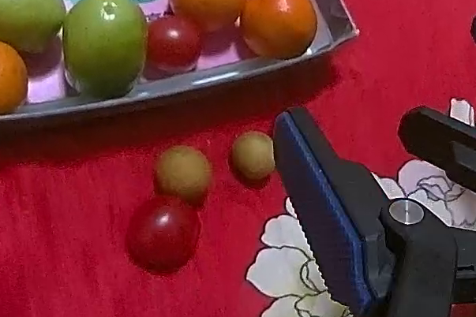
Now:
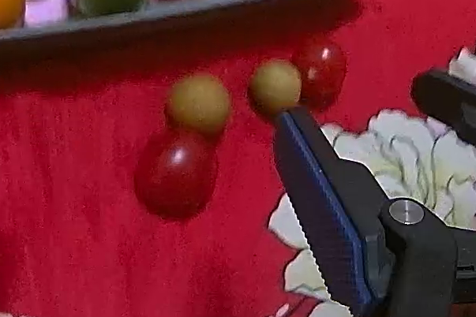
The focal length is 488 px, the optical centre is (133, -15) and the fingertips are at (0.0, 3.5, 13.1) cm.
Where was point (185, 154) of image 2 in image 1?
[170, 217]
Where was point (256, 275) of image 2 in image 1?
out of view
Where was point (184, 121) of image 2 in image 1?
[170, 189]
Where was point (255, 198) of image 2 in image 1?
[234, 254]
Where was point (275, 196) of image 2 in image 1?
[252, 252]
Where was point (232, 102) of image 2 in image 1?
[214, 171]
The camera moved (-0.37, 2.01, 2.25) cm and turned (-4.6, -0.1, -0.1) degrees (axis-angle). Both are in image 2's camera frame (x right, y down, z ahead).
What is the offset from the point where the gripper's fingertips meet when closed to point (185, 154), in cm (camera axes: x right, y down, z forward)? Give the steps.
In image 1: (170, 217)
Lens distortion: too large to triangulate
Estimated depth ≈ 17.7 cm
Right of the camera ≈ 2.0 cm
Down from the camera ≈ 6.4 cm
Offset = (right, down, depth) − fingertips = (2.0, 6.4, 17.7) − (0.0, 3.5, 13.1) = (2.0, 2.9, 4.6) cm
Between the fingers? no
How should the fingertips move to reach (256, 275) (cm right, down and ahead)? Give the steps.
In image 1: out of view, so can't triangulate
Estimated depth ≈ 17.0 cm
Right of the camera ≈ 5.0 cm
Down from the camera ≈ 11.9 cm
Offset = (right, down, depth) − fingertips = (5.0, 11.9, 17.0) − (0.0, 3.5, 13.1) = (5.0, 8.4, 3.9) cm
Between the fingers? no
